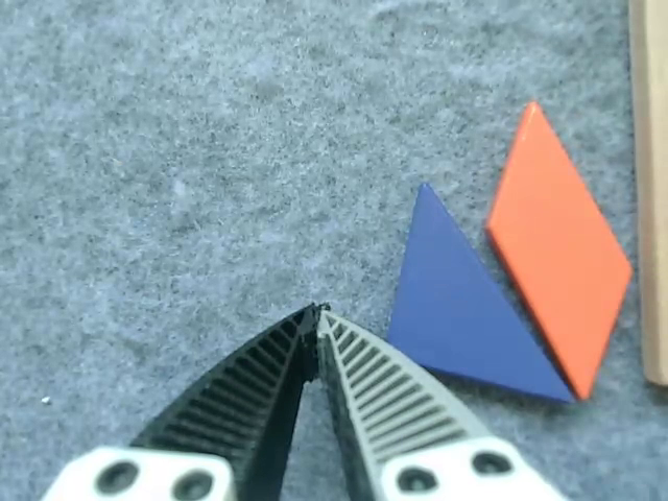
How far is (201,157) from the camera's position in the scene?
0.455 ft

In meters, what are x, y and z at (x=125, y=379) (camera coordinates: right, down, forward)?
(-0.061, 0.038, 0.139)

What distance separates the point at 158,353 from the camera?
137 millimetres

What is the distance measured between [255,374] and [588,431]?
0.086 meters

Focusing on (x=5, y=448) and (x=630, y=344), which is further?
(x=5, y=448)

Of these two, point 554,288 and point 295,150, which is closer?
point 554,288

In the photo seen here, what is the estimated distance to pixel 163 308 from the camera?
0.453 feet

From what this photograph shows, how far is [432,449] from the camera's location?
7.7 centimetres

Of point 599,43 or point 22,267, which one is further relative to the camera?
point 22,267

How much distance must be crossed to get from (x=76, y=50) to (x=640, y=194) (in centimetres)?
16.6

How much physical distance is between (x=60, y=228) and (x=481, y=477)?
13.5 centimetres

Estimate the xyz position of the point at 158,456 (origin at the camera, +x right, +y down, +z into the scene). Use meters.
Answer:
(-0.028, 0.033, 0.075)

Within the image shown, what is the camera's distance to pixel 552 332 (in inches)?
4.49

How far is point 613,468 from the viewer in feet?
0.389

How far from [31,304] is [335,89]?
0.369 feet

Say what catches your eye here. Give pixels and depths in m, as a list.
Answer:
- dark blue triangle (454, 303): 0.117 m
- orange parallelogram (559, 245): 0.115 m

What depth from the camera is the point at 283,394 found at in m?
0.098

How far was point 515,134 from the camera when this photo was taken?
0.126m
